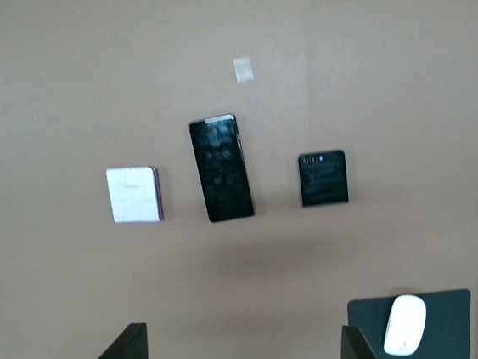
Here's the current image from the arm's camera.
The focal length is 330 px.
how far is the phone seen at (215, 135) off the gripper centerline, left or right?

Left by 6.5cm

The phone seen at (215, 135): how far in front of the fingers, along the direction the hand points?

About 33.5cm

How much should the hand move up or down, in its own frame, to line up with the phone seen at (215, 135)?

Up by 14.0cm

